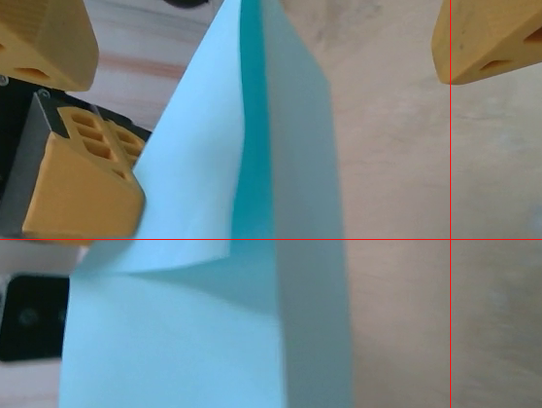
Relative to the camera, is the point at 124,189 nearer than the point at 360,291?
yep
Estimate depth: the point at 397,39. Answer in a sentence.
In camera coordinates, the point at 397,39 has a depth of 27 centimetres.
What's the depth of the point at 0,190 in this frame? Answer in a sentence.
Seen from the camera, the point at 0,190 lies at a depth of 17 centimetres.
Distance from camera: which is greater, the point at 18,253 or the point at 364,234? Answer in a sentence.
Of the point at 18,253 and the point at 364,234, the more distant from the viewpoint is the point at 364,234.
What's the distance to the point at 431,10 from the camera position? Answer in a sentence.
The point at 431,10 appears at a camera distance of 24 centimetres.
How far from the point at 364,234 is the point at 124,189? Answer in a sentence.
The direct distance between the point at 124,189 and the point at 364,234 works out to 20 centimetres.
